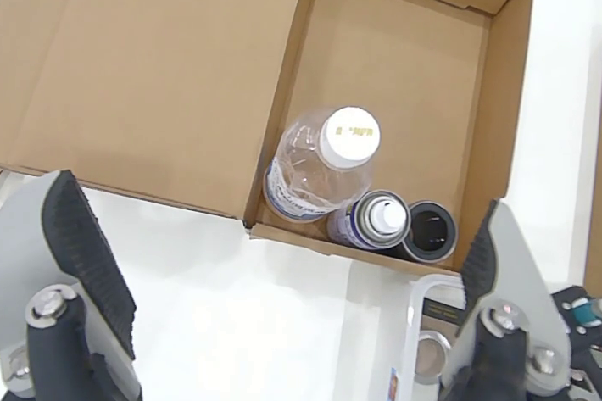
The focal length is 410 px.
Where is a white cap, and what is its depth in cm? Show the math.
Position in the image: (348, 133)
Endpoints: (349, 107), (349, 169)
Span in the image = 169 − 107 = 62 px
Actual span ≈ 3.3 cm
Depth = focal length × actual span ÷ span in the image = 410 × 3.3 ÷ 62 = 21.8 cm
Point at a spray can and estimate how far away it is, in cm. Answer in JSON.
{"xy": [379, 220], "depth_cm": 29.8}
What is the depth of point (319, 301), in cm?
38.2
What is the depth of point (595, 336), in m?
0.231
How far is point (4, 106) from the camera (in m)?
0.341
